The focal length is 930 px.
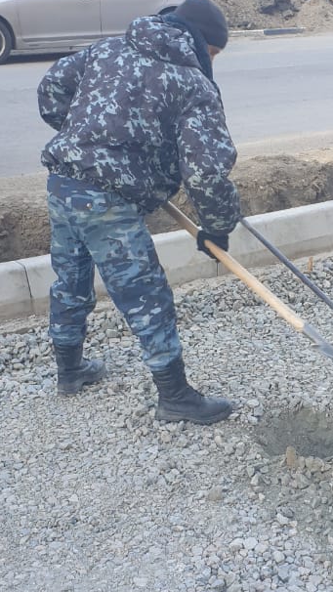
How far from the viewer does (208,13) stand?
11.3ft

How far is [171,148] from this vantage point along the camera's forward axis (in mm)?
3511

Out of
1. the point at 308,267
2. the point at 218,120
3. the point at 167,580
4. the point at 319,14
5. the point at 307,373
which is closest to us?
the point at 167,580

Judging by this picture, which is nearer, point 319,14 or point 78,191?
point 78,191

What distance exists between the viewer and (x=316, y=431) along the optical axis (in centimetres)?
373

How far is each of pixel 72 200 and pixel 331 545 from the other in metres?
1.57

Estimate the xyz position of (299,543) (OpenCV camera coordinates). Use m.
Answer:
(0.43, 0.81, 3.00)

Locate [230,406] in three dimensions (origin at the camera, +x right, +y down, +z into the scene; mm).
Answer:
(266, 459, 3831)

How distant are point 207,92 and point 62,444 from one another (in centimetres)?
146

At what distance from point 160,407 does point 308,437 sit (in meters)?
0.61

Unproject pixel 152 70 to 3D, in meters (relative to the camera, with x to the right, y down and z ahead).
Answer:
(-0.05, -0.80, 3.36)

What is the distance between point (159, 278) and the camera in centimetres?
369

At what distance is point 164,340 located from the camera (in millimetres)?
3715

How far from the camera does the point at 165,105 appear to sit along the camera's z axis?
337cm

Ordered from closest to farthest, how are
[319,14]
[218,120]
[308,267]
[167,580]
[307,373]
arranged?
1. [167,580]
2. [218,120]
3. [307,373]
4. [308,267]
5. [319,14]

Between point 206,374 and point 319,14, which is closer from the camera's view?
point 206,374

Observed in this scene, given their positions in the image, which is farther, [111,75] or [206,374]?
[206,374]

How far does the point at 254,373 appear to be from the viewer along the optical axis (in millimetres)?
4213

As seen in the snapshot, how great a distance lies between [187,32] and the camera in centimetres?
342

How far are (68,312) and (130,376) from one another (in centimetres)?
46

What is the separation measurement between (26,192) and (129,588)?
12.3 feet

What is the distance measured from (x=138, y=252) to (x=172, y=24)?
84cm

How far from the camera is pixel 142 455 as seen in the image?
358 cm
